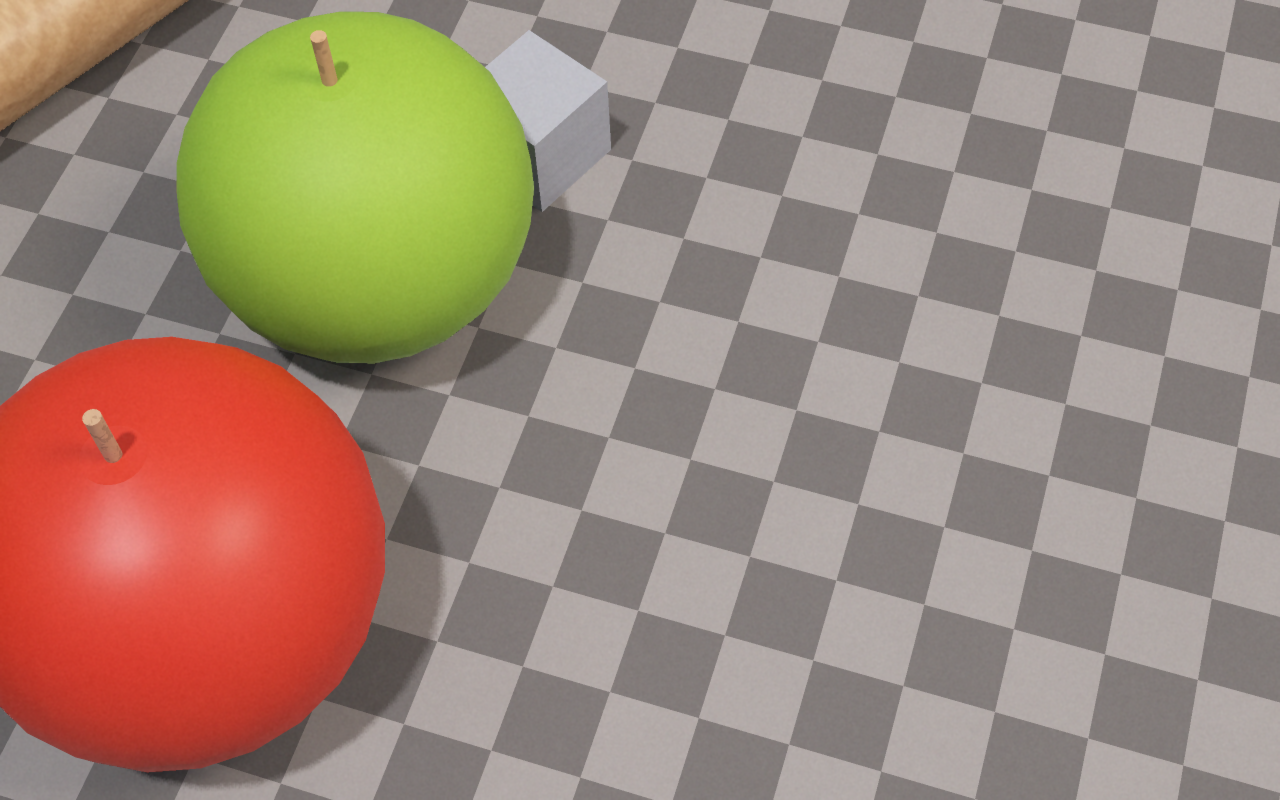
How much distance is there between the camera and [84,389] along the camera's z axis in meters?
0.251

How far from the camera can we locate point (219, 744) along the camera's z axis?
0.254m

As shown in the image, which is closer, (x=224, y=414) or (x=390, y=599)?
(x=224, y=414)

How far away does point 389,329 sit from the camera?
0.955 ft

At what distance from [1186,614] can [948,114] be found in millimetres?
110

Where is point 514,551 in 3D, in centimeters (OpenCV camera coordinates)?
(-2.1, 2.6, 30.0)

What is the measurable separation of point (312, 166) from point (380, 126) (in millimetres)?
12

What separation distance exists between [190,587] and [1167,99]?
213mm

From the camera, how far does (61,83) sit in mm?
345

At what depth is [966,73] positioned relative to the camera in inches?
13.86

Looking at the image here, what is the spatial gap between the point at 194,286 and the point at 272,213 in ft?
0.190

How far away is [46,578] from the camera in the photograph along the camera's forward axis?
23.8 cm

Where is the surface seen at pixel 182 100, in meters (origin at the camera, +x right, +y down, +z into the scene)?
(-0.091, -0.059, 0.353)

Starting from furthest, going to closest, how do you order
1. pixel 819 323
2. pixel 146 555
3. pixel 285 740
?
pixel 819 323 → pixel 285 740 → pixel 146 555

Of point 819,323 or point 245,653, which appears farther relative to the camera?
point 819,323

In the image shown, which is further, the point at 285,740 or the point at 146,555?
the point at 285,740

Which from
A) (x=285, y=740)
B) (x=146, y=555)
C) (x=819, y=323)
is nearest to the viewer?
(x=146, y=555)

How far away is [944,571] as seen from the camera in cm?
29.7

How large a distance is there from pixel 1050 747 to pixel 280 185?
0.490ft

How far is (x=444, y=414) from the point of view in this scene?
315 mm

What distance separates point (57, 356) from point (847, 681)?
0.153 m

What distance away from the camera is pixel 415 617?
29.5cm

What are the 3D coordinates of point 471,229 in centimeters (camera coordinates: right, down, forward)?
(-2.7, -2.7, 28.7)
